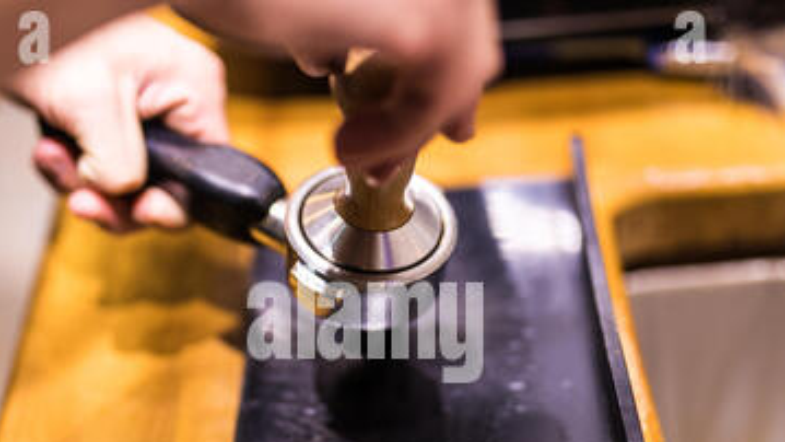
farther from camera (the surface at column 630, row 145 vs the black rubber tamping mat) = The surface at column 630, row 145
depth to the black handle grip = 57.3 cm
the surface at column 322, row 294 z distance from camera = 52.7 cm
